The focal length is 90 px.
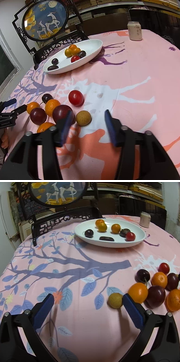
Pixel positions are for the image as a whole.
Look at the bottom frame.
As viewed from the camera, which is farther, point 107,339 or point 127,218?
point 127,218

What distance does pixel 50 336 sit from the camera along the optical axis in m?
0.10

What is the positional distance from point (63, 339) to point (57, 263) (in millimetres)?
173

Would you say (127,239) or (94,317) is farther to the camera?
(127,239)

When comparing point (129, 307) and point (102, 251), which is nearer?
point (129, 307)

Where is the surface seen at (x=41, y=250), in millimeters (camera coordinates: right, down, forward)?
(-173, -74, 259)

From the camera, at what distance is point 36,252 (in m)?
0.26

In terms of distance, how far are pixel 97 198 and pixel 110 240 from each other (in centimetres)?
37.1

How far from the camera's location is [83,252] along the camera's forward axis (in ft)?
0.74

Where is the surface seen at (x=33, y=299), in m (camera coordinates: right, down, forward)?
(-0.115, 0.057, 0.141)

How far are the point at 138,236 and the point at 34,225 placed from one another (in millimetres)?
445

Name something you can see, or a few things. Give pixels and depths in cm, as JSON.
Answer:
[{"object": "pink cloth", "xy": [82, 320], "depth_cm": 11.5}, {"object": "oval white plate", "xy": [110, 243], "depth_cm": 18.7}, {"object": "yellowish fruit", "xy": [115, 300], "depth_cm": 11.6}, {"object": "cherry", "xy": [142, 275], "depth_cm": 13.9}]

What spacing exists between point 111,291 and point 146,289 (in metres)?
0.06

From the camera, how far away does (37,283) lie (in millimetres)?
167

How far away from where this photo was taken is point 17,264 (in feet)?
0.74

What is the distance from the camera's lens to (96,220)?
0.30 m

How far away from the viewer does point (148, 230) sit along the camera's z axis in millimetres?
331

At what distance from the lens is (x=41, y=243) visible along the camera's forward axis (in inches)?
11.74
